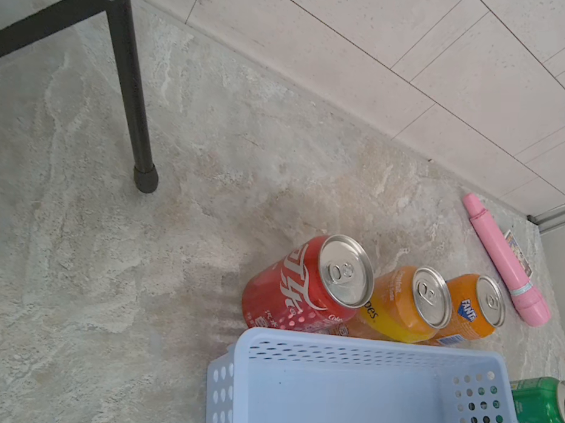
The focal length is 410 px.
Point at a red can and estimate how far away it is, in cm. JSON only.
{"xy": [311, 292], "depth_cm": 28.9}
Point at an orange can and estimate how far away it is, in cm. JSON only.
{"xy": [476, 294], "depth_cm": 40.2}
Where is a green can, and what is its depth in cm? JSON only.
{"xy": [545, 398], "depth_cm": 44.8}
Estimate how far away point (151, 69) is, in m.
0.376
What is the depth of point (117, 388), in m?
0.283
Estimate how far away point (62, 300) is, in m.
0.278
